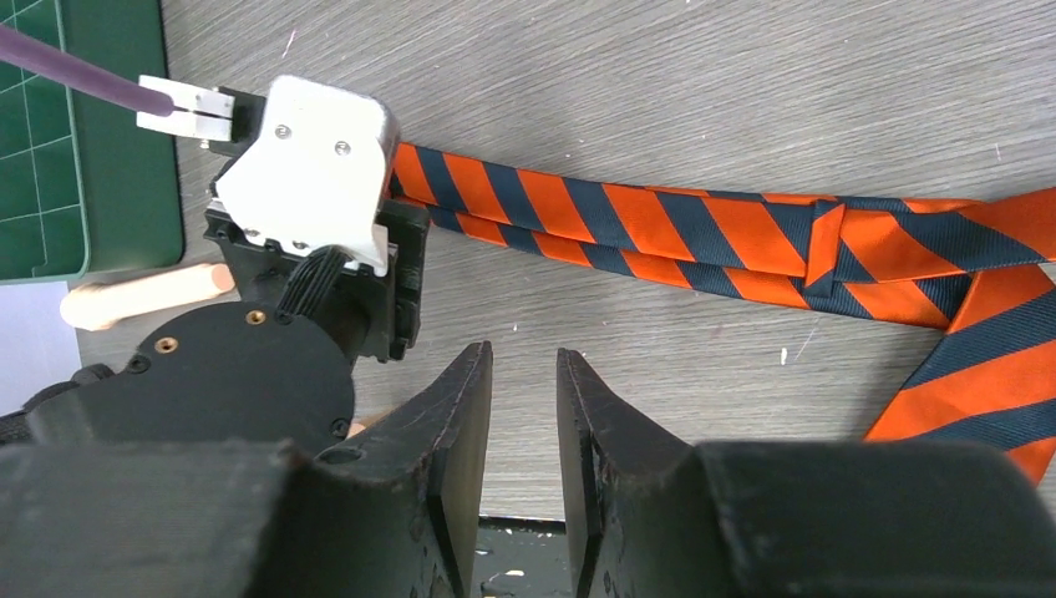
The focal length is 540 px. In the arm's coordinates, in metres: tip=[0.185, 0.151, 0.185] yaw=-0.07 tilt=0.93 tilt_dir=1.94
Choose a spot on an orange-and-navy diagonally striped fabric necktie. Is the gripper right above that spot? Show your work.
Orange-and-navy diagonally striped fabric necktie: at (922, 262)
Spot straight below the gripper: (679, 311)
Gap right in the image ~ 0.109 m
Gap up in the image ~ 0.028 m
Image right, in the arm's axes = (cos(yaw), sin(yaw)) = (cos(-0.07), sin(-0.07)) = (0.998, -0.070)
Image up, in the arm's axes = (-sin(yaw), cos(yaw)) = (0.070, 0.998)
Move = gap right * image right + gap up * image up = 0.109 * (0.998, -0.070) + 0.028 * (0.070, 0.998) = (0.111, 0.020) m
New position = tip + move = (0.185, 0.151) + (0.111, 0.020) = (0.296, 0.171) m
Distance to move = sqrt(0.111**2 + 0.020**2) = 0.113 m
Lined up (within 0.02 m)? 0.113 >= 0.02, so no
